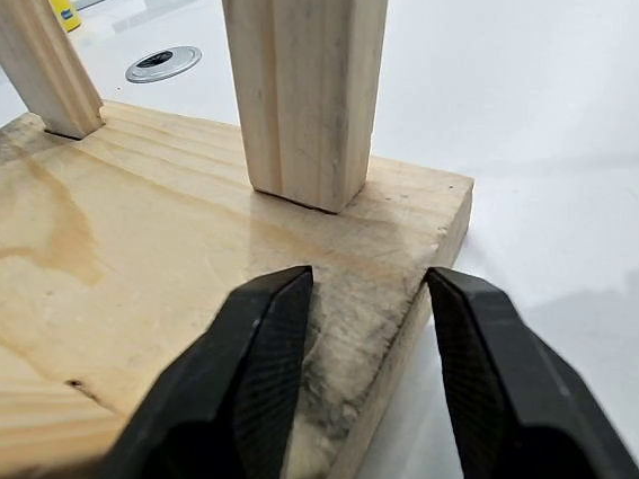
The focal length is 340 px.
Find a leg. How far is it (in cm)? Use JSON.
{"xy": [304, 72], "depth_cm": 9.5}
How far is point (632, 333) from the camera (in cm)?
10.4
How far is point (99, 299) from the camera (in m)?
0.106
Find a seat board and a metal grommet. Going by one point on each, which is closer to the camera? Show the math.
Seat board: pixel (370, 231), depth ≈ 11.5 cm
Metal grommet: pixel (162, 63), depth ≈ 28.1 cm
Compare the depths: 11.5 < 28.1
Closer to the camera: seat board
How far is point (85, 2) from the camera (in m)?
0.439
